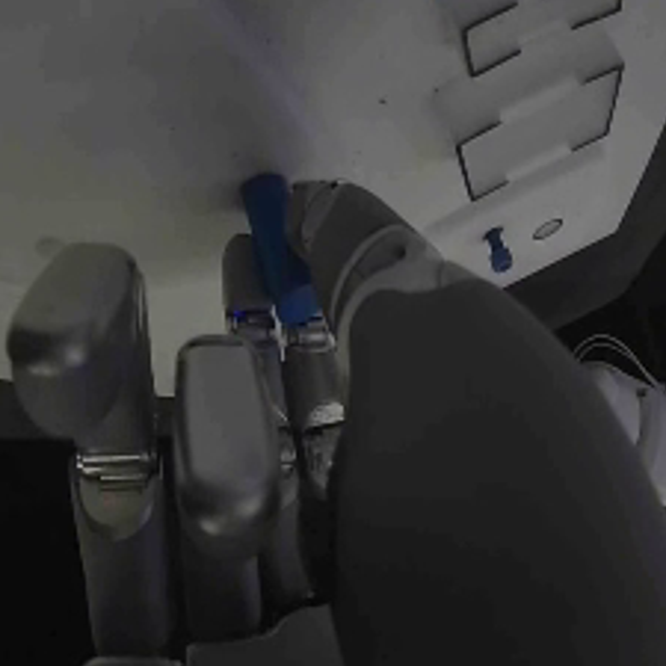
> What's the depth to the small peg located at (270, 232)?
0.122 m
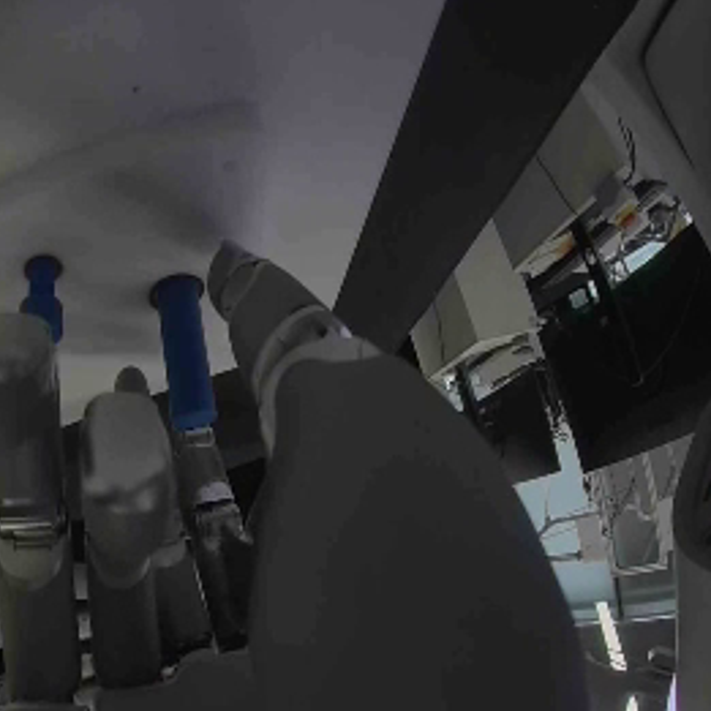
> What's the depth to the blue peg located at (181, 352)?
0.112 m
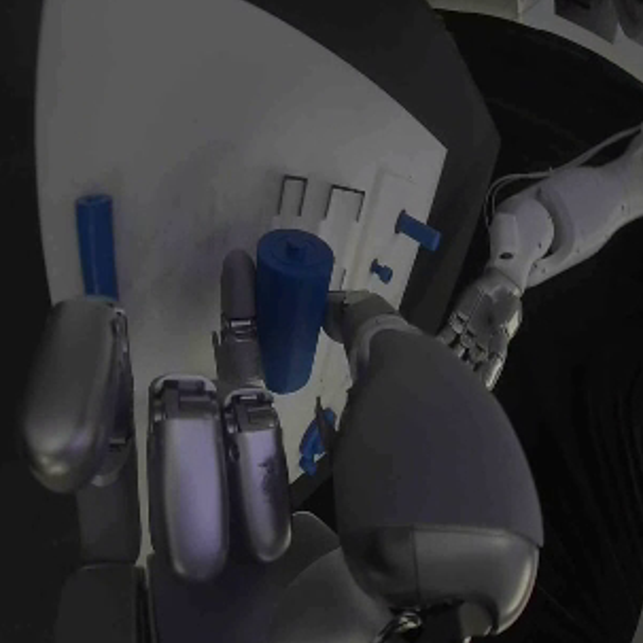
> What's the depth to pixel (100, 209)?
0.081 m
